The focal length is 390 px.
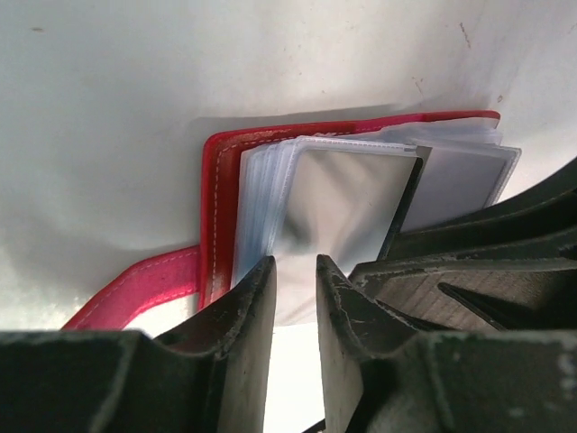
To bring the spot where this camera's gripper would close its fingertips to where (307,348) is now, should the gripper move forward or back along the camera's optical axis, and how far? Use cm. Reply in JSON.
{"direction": "forward", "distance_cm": 7.4}

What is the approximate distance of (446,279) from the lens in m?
0.154

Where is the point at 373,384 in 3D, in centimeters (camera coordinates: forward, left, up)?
(4.8, -1.1, -2.1)

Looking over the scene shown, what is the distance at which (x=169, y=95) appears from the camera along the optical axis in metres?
0.101

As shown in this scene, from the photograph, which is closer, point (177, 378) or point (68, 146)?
point (177, 378)

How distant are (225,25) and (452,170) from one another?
11.6cm

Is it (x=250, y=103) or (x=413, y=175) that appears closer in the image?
(x=250, y=103)

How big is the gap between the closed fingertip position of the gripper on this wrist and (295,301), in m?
0.031

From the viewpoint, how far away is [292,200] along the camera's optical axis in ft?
0.461

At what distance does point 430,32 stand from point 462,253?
0.086m

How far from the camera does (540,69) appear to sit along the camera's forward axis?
0.676 feet

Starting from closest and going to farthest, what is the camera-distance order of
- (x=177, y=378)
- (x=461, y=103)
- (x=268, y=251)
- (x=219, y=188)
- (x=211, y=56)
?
(x=177, y=378) → (x=211, y=56) → (x=219, y=188) → (x=268, y=251) → (x=461, y=103)

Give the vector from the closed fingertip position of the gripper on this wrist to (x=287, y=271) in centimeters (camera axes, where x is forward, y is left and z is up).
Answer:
(1.0, 0.2, -0.4)

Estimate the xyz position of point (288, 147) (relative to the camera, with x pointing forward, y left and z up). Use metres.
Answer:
(0.126, 0.000, 0.022)

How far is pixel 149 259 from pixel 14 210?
0.132 feet

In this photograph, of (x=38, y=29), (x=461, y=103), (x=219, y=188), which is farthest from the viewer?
(x=461, y=103)

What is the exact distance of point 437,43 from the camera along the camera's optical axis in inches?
5.87

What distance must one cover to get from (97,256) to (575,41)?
26.4 cm

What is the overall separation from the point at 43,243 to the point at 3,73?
4.4 cm

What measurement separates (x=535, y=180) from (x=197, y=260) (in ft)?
0.901

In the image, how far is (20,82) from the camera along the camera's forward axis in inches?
3.24

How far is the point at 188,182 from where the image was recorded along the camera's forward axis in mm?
119

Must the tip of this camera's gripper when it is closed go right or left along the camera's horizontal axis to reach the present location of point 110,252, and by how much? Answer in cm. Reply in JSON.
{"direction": "left", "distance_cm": 5.5}

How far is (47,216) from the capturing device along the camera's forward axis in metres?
0.100

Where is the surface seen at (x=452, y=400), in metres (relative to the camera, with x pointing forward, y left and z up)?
(0.030, -0.013, -0.014)

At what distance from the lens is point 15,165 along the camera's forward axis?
90 millimetres

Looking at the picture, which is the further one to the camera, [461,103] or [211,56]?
[461,103]
